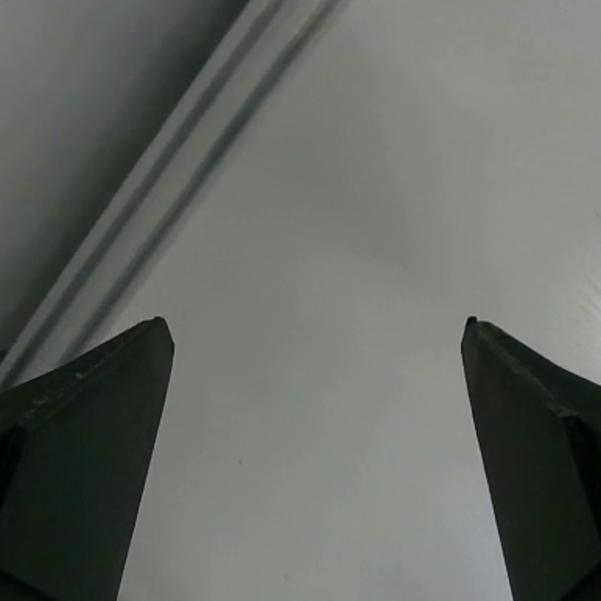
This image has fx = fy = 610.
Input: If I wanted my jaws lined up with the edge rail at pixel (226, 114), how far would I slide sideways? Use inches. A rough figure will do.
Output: Left by 2 in
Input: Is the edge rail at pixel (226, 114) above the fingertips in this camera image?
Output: Yes
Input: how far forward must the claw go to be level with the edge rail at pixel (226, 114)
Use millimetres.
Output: 191 mm
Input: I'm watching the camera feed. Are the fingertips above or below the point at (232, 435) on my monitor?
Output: Above
